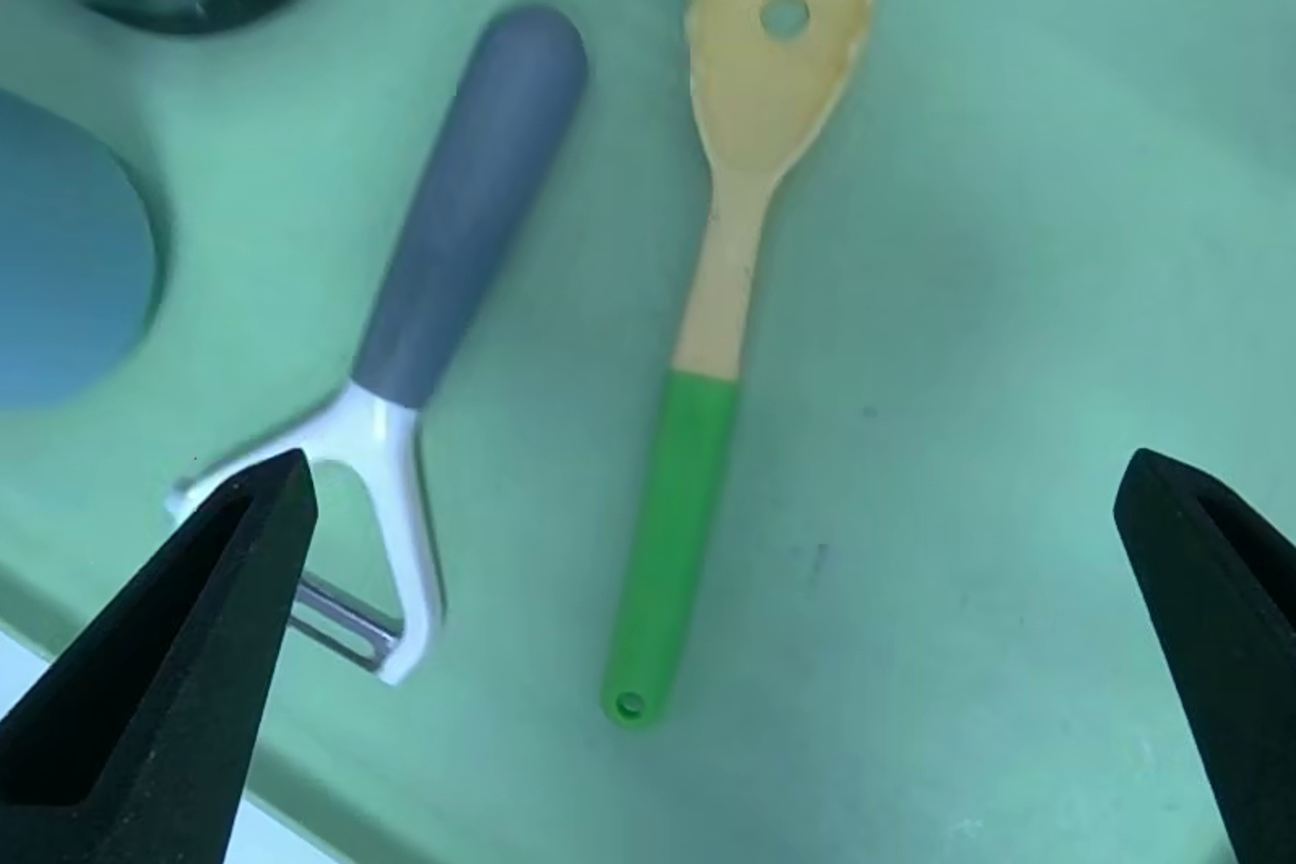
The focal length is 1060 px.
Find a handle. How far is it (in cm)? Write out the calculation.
Location: (528, 67)
Endpoints: (384, 396), (555, 12)
Apparent span = sqrt((555 - 384)^2 + (396 - 12)^2) = 420 px
True span: about 8.5 cm
Distance = focal length * true span / apparent span = 1060 * 8.5 / 420 = 21.5 cm
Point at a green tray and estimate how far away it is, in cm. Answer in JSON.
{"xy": [1215, 213], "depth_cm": 21.7}
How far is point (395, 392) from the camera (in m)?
0.23
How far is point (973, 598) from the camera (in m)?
0.23
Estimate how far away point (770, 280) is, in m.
0.23
